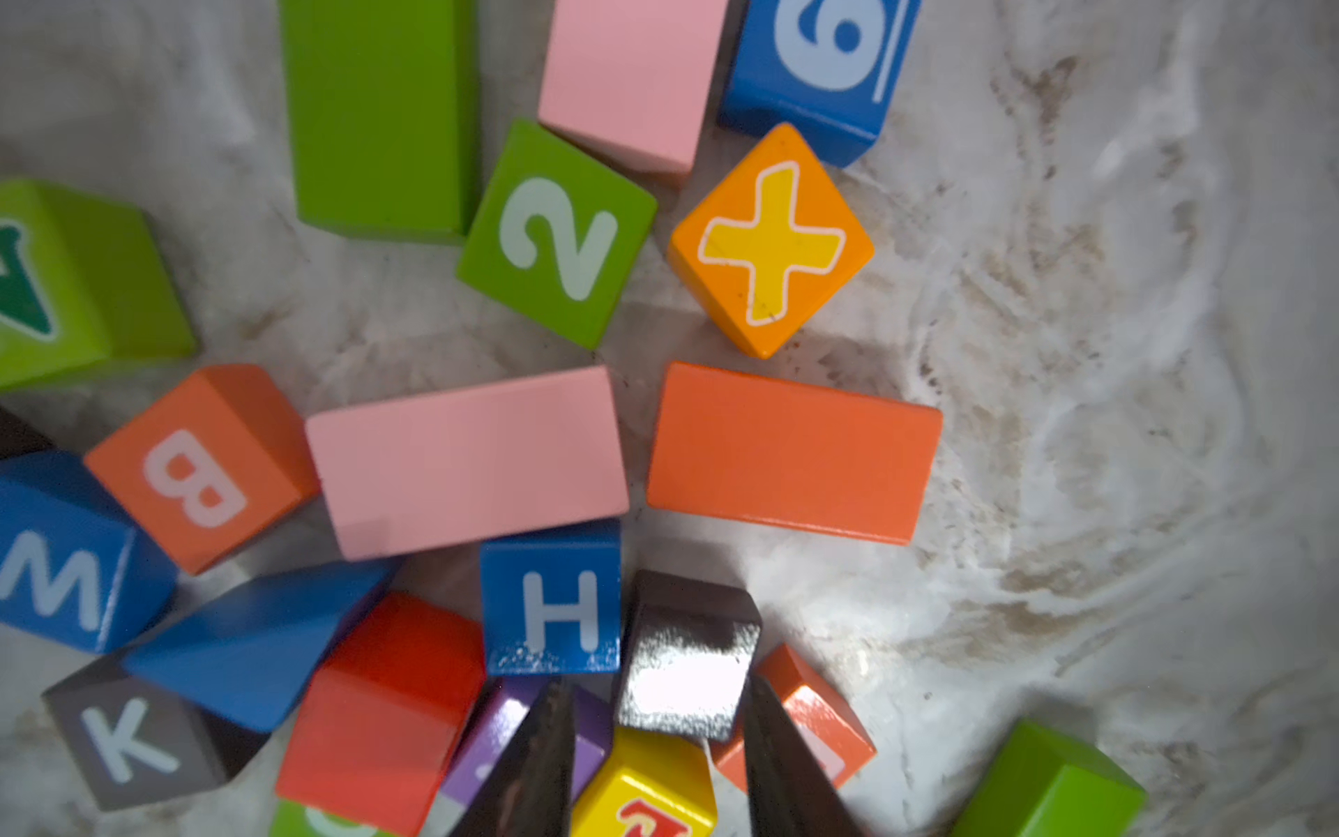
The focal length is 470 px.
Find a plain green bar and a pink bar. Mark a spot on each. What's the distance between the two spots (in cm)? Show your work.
Plain green bar: pixel (379, 62), depth ≈ 8.0 cm
Pink bar: pixel (630, 62), depth ≈ 8.2 cm
Gap across the image ≈ 4.3 cm
Depth gap = 8.2 − 8.0 = 0.2 cm
Distance = √(gap across the image² + depth gap²) = √(4.3² + 0.2²) = 4.3 cm
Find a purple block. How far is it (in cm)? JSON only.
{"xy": [513, 695], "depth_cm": 10.7}
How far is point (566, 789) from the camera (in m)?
0.086
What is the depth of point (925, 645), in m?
0.127
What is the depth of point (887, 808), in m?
0.137
